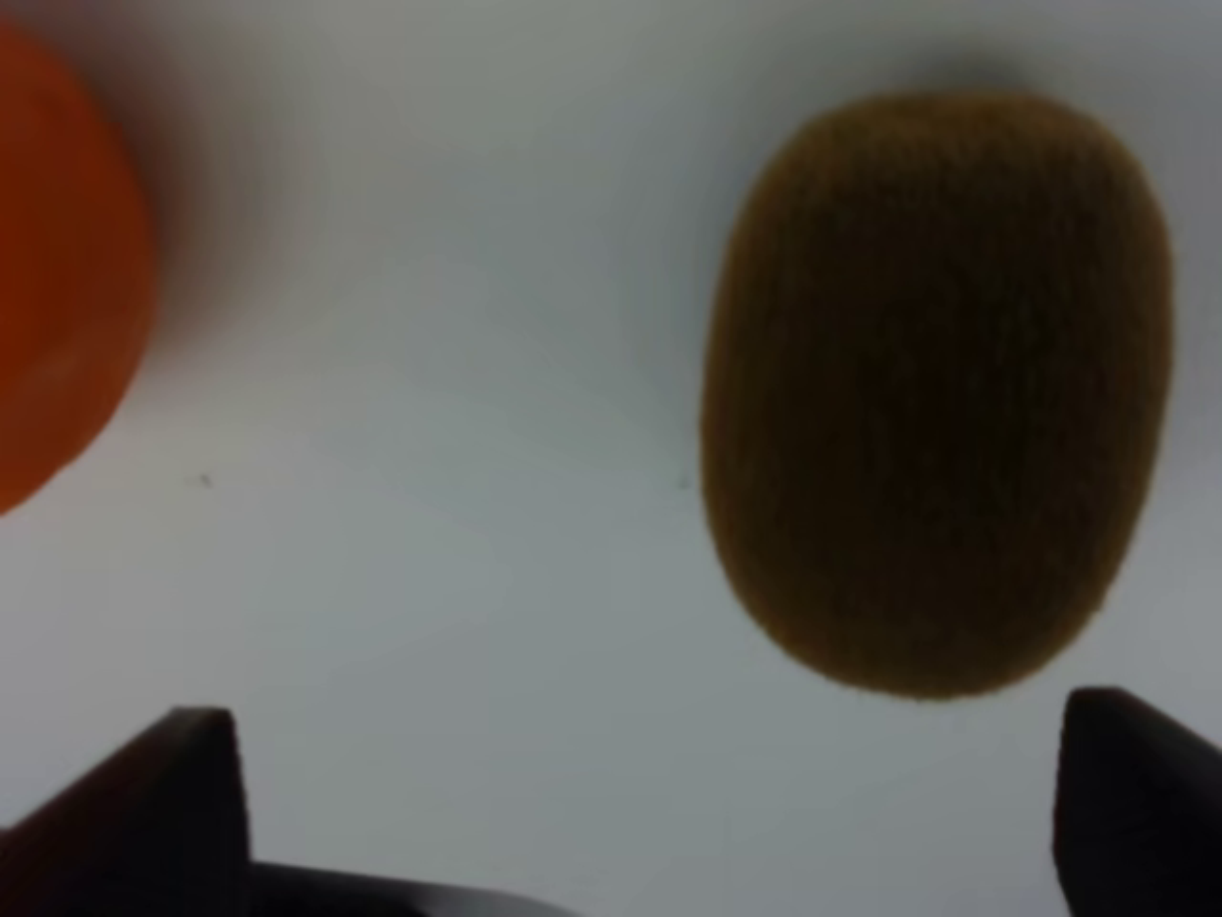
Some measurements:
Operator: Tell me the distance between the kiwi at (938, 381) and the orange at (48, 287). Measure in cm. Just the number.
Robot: 10.4
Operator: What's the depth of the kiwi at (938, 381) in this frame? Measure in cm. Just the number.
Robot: 13.2
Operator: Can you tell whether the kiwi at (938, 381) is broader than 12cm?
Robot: no
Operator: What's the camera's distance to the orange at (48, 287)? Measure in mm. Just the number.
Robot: 137
